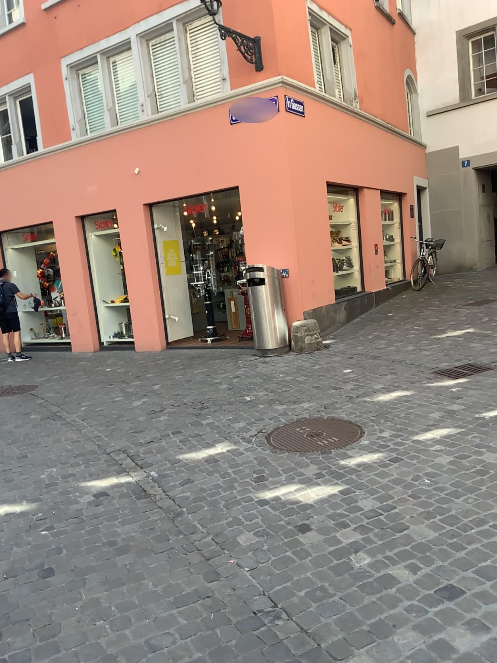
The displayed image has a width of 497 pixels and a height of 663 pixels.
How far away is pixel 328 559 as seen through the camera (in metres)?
2.50

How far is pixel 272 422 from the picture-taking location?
471 cm

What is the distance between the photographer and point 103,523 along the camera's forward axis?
3.12 m

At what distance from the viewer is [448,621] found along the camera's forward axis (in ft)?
6.57

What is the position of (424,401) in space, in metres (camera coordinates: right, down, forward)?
(1.45, 0.60, 4.57)

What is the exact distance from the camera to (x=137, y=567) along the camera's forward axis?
2.61 m

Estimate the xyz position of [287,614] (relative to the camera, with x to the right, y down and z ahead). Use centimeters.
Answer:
(15, 111, 216)

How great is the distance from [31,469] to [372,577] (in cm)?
286

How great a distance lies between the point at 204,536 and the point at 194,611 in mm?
633

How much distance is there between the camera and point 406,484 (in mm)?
3123

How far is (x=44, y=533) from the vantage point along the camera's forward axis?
3.05 m

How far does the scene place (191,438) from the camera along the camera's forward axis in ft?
14.9

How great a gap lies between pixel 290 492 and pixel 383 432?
107 centimetres

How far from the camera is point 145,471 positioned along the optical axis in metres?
3.90

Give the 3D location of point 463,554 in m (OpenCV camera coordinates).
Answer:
(0.92, 0.97, 2.37)

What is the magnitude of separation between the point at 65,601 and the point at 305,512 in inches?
49.9
